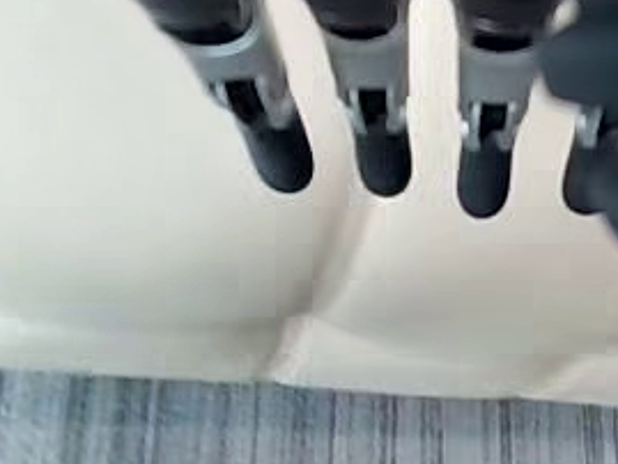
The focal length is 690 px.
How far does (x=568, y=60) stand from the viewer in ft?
0.175

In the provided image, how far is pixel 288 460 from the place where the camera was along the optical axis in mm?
590

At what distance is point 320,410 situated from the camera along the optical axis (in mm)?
608

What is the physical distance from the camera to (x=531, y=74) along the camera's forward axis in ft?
0.447

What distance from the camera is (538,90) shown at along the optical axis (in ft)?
0.895

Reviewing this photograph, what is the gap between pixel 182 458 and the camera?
58.4 cm

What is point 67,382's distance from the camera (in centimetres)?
60.0
